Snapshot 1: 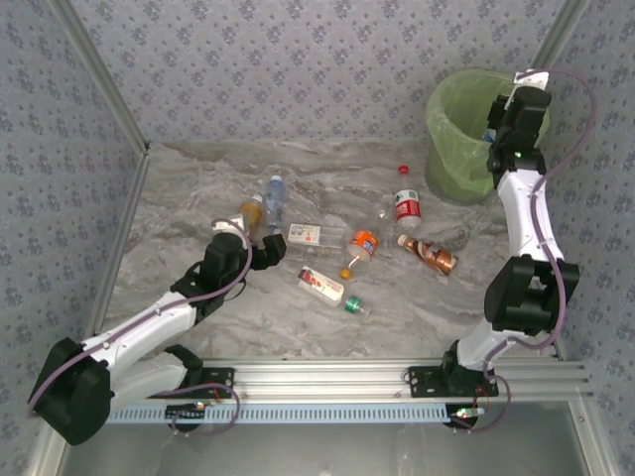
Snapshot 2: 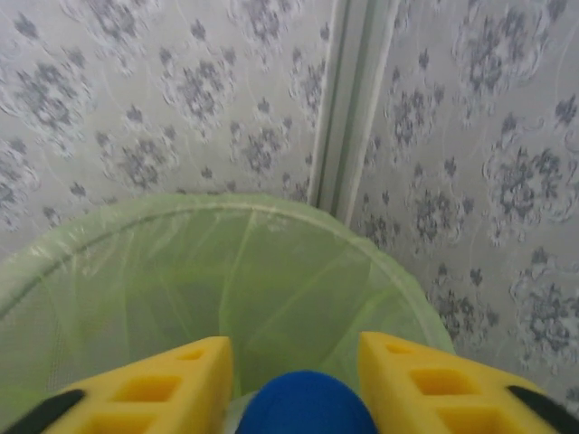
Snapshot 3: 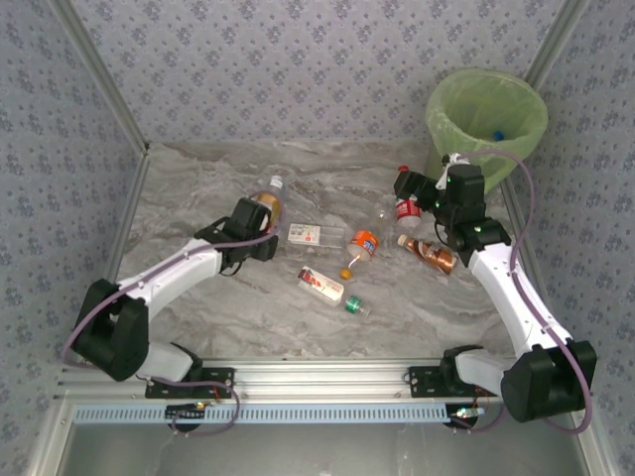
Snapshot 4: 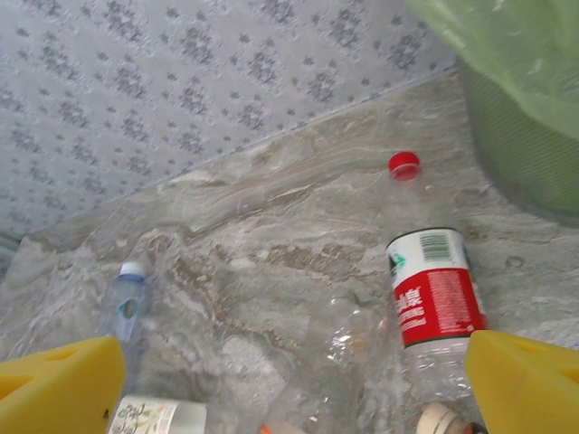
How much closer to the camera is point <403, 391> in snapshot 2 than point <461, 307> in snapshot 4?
0.198 metres.
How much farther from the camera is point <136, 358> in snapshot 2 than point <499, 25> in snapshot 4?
0.152 metres.
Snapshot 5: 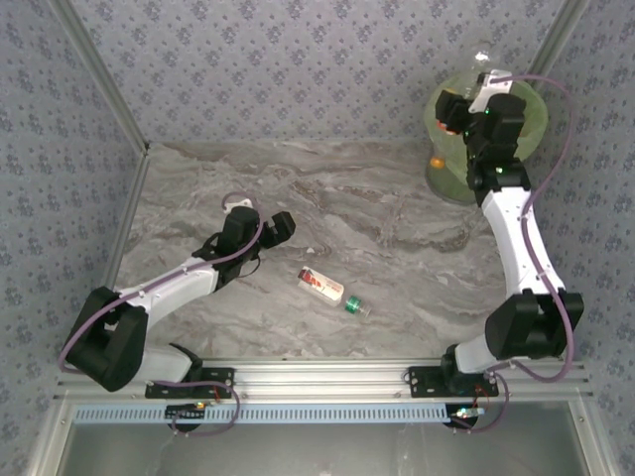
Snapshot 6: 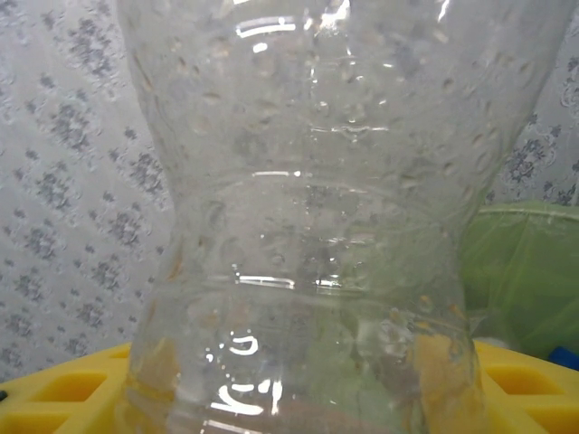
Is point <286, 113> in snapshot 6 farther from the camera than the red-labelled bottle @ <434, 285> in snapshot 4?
No.
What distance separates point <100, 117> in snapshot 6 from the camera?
About 0.358 metres.
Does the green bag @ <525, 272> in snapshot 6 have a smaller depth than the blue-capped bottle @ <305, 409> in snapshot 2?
No.
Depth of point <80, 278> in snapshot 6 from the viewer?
About 0.471 metres.
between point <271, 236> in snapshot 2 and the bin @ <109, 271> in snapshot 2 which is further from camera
Point <271, 236> in snapshot 2.
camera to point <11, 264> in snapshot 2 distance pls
About 0.220 metres.
